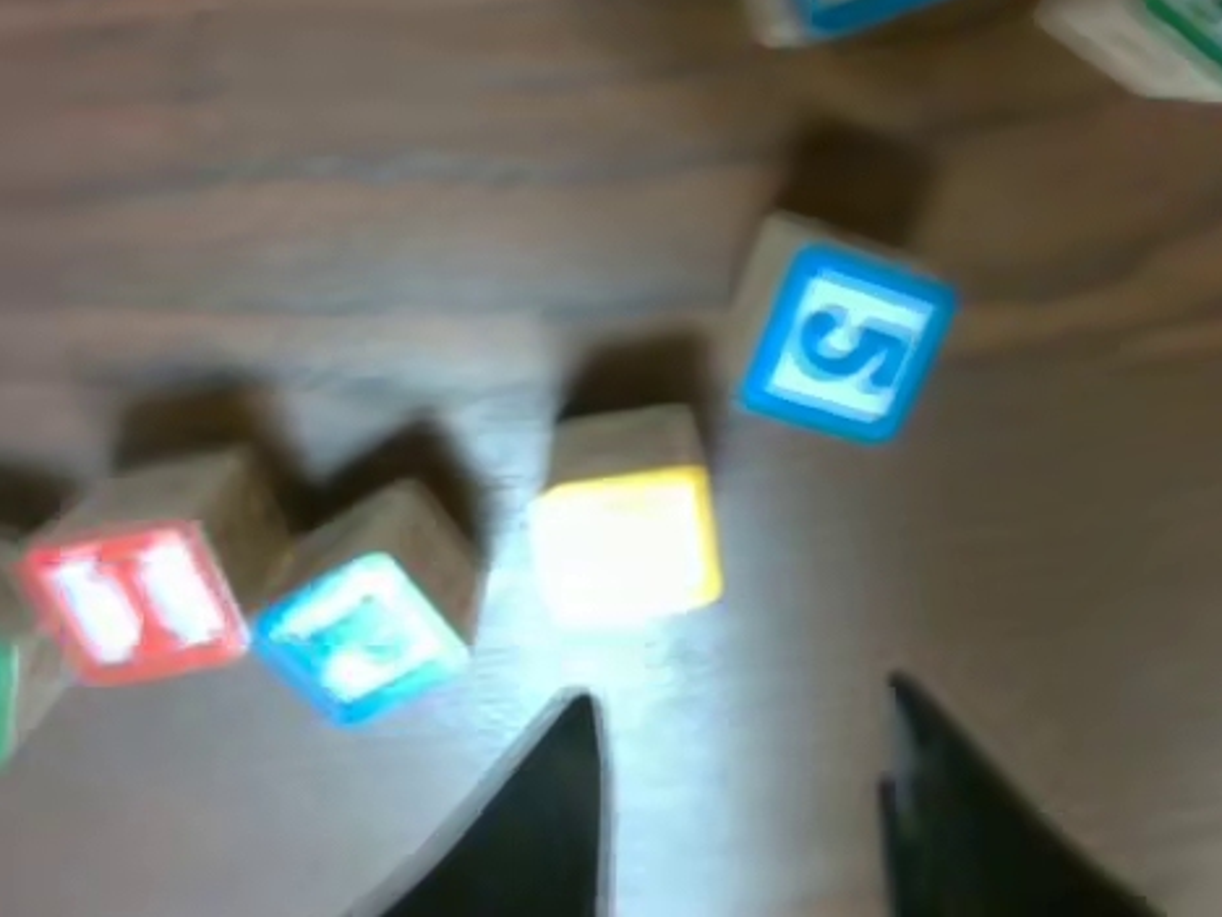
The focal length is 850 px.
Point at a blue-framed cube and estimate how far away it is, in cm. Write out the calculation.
Position in the image: (353, 638)
Endpoints: (291, 680), (432, 601)
Size in pixels = sqrt((432 - 291)**2 + (680 - 601)**2) = 162 px
True size ~ 3.1 cm
Distance from the camera = focal length * true size / size in pixels = 850 * 3.1 / 162 = 16.3 cm
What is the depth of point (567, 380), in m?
0.175
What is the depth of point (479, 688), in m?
0.205
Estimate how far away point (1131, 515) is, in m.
0.207
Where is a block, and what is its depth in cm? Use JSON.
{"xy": [150, 565], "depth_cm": 14.9}
